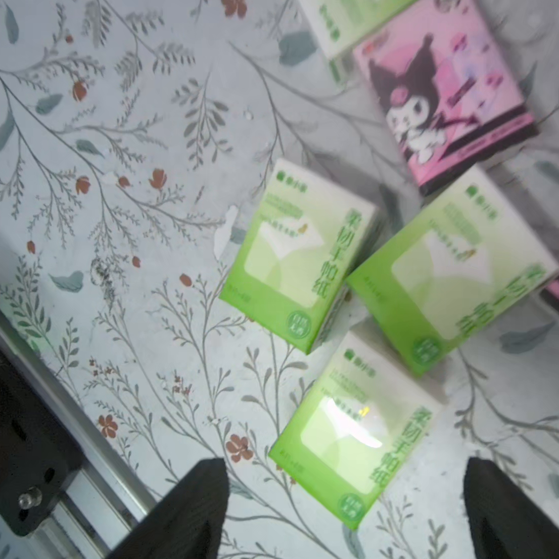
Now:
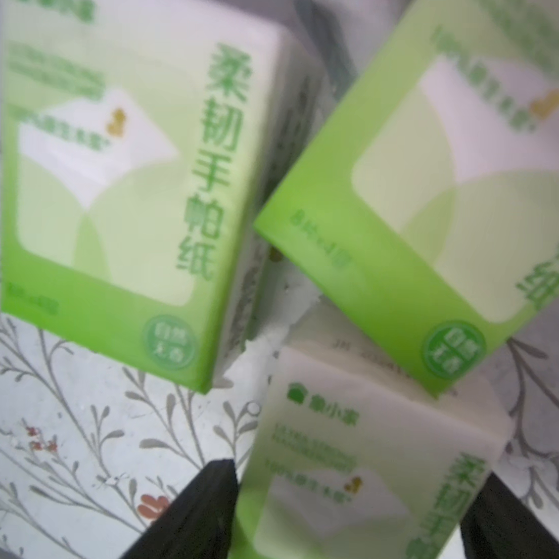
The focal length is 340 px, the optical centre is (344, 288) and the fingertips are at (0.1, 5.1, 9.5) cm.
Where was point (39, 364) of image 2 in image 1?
[198, 337]
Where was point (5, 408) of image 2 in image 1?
[167, 361]
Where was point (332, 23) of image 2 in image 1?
[394, 198]
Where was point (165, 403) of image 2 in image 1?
[265, 373]
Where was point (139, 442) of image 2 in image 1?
[242, 396]
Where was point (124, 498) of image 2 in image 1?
[220, 435]
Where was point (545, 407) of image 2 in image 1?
[486, 410]
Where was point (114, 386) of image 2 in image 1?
[237, 358]
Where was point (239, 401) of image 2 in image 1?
[309, 378]
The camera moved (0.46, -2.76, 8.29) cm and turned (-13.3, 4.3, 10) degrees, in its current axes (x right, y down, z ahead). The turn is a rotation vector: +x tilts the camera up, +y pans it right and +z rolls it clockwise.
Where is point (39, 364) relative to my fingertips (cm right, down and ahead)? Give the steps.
Same point in image 1: (198, 337)
Lens distortion: small
With the camera's turn undone = (198, 337) rotated by (13.3, -4.3, -10) degrees = (173, 286)
Parallax in x = 173 − 39 = 134 px
Pixels from centre = 173 − 344 = -171 px
Depth = (focal length × move right − pixels from centre × move ahead) / parallax = (340 × 0.46 − (-171) × 8.29) / 134 = (156.4 − (-1417.59)) / 134 = 1573.99 / 134 = 11.7 cm
Right of the camera ≈ -10.5 cm
Down from the camera ≈ 2.4 cm
Offset = (right, down, depth) − fingertips = (-10.5, 2.4, 11.7) − (0.1, 5.1, 9.5) = (-10.6, -2.7, 2.2) cm
Between the fingers? no
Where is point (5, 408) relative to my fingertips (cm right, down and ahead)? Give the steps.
Same point in image 1: (167, 361)
Lens distortion: small
With the camera's turn undone = (167, 361) rotated by (13.3, -4.3, -10) degrees = (149, 315)
Parallax in x = 149 − 5 = 144 px
Pixels from centre = 149 − 344 = -195 px
Depth = (focal length × move right − pixels from centre × move ahead) / parallax = (340 × 0.46 − (-195) × 8.29) / 144 = (156.4 − (-1616.55)) / 144 = 1772.95 / 144 = 12.3 cm
Right of the camera ≈ -12.3 cm
Down from the camera ≈ 4.1 cm
Offset = (right, down, depth) − fingertips = (-12.3, 4.1, 12.3) − (0.1, 5.1, 9.5) = (-12.4, -1.0, 2.8) cm
Between the fingers? no
